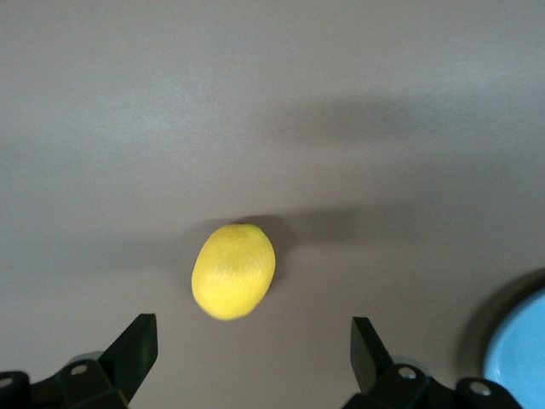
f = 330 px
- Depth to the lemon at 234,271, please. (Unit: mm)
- ~243 millimetres
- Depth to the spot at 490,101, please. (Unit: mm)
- ~273 millimetres
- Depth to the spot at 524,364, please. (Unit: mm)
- ~324 millimetres
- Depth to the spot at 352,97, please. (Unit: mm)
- ~272 millimetres
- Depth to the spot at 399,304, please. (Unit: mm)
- ~317 millimetres
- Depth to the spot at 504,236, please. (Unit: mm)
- ~301 millimetres
